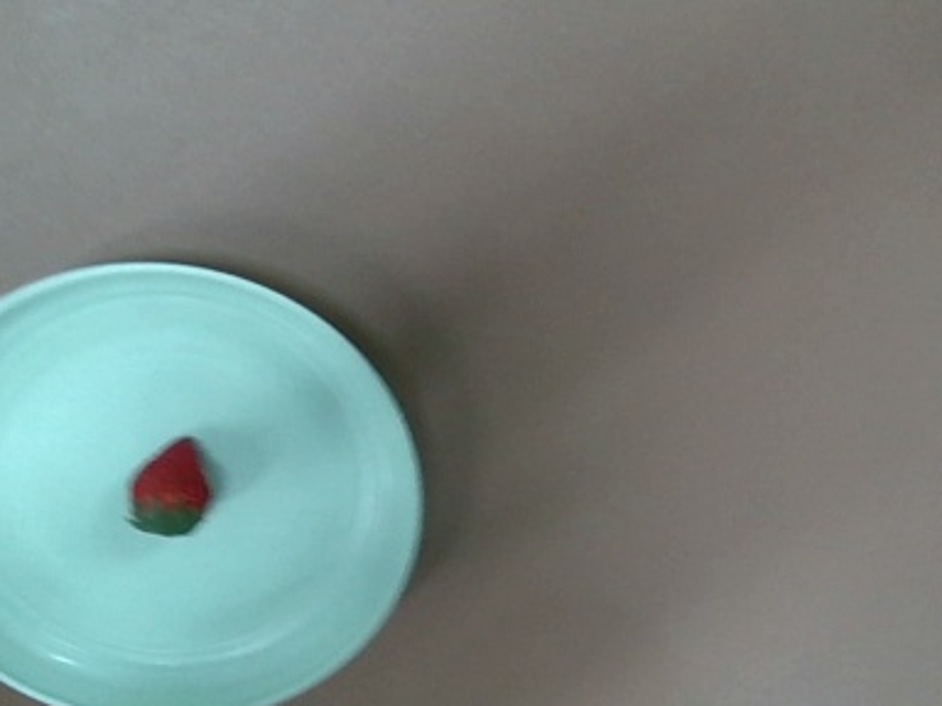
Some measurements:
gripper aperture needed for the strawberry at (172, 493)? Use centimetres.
My estimate is 2.8 centimetres.

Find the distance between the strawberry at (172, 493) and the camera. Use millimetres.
I'd estimate 365 millimetres.

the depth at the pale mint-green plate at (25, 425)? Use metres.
Depth: 0.370 metres.

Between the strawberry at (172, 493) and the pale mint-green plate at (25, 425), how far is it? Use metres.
Just about 0.066 metres.

